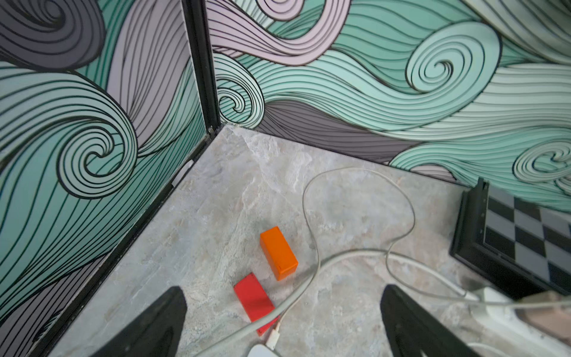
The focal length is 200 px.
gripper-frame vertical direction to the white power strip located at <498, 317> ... down
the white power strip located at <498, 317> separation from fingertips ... 36.1 cm
